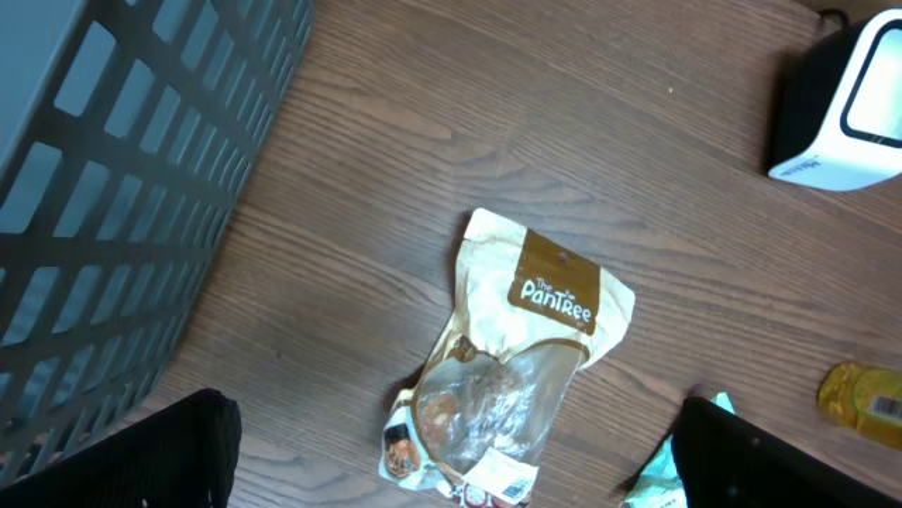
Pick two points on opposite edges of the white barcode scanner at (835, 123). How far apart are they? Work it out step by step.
Actual size ≈ 13.0 cm
Endpoints: (835, 33), (835, 189)
Size in the image = 189 − 33 = 156 px
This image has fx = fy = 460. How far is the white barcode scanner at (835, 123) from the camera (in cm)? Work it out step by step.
Distance = focal length × actual size / size in the image = 460 × 13.0 / 156 = 38.3 cm
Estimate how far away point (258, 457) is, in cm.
35.1
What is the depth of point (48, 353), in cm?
17.3
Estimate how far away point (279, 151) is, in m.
0.361
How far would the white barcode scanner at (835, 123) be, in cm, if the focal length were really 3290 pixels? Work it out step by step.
Distance = focal length × actual size / size in the image = 3290 × 13.0 / 156 = 274.2 cm
